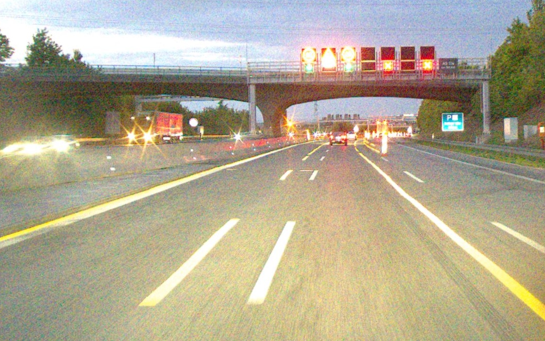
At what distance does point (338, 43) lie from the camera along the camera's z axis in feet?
246

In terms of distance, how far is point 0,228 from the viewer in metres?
12.5

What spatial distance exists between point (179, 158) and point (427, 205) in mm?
17636

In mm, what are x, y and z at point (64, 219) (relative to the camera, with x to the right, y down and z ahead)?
(-3490, 777, 14409)

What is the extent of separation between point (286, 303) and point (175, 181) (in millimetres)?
17249

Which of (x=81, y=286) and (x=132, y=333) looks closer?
(x=132, y=333)

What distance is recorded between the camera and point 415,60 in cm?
7409

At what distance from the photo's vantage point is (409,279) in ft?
28.0

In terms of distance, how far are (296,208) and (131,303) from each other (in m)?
9.17

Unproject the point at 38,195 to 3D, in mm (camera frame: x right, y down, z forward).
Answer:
(-5145, 508, 18839)

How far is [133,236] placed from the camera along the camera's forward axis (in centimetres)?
1214

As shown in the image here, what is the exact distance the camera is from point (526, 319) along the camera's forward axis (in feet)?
22.1

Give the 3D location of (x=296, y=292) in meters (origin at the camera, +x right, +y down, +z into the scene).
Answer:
(0.23, 1.10, 7.95)

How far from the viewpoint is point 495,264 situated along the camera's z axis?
9449mm

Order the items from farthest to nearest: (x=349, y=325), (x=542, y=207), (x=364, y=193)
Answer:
(x=364, y=193) → (x=542, y=207) → (x=349, y=325)

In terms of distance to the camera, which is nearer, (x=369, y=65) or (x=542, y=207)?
(x=542, y=207)

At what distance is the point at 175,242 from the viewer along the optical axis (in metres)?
11.6

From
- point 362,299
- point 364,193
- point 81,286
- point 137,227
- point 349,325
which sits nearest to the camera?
point 349,325

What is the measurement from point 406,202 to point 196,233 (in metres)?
6.59

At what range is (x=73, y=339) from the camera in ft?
20.5

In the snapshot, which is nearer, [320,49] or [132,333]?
[132,333]

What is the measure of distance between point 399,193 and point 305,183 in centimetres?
438

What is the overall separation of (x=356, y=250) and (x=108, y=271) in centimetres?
320
